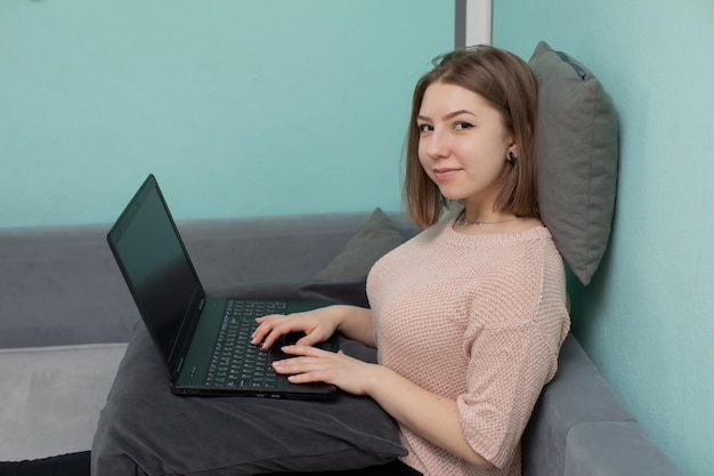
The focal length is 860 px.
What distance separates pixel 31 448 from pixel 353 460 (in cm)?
72

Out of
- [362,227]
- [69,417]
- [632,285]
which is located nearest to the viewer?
[632,285]

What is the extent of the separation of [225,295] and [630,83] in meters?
0.88

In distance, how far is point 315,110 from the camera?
7.72 feet

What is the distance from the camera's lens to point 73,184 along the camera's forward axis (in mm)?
2369

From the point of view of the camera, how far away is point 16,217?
2396 millimetres

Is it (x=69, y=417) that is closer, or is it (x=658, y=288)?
(x=658, y=288)

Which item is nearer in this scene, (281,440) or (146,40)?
(281,440)

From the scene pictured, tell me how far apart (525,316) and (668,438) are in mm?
232

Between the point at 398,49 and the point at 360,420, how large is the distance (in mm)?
1319

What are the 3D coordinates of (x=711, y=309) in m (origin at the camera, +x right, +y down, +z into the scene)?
(0.39, 0.08, 0.95)

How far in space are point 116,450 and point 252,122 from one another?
1295 millimetres

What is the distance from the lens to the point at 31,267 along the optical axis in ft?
6.89

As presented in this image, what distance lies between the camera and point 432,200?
1.51 meters

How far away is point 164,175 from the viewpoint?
7.77 ft

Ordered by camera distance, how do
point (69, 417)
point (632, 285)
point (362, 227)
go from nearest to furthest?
point (632, 285)
point (69, 417)
point (362, 227)

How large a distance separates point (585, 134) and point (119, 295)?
52.9 inches

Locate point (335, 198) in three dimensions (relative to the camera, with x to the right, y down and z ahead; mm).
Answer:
(-60, -113, 2432)

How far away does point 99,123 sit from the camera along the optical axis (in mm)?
2322

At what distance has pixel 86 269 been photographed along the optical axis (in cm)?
212

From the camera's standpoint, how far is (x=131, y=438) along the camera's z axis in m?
1.22

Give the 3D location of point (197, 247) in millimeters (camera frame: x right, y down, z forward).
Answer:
(-395, 23, 2133)

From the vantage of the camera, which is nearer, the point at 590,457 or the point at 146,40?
the point at 590,457
